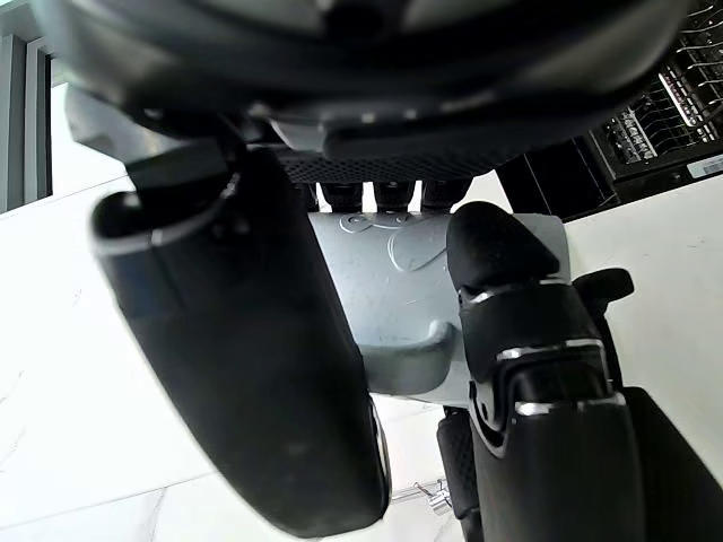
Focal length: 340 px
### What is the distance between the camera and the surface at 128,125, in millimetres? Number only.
49

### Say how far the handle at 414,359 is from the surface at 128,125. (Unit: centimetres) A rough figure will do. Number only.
7

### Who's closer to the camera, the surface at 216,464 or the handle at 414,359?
surface at 216,464

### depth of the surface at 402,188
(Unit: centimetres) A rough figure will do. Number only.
11

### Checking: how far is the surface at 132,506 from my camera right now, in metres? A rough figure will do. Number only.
0.43

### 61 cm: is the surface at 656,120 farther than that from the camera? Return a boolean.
False

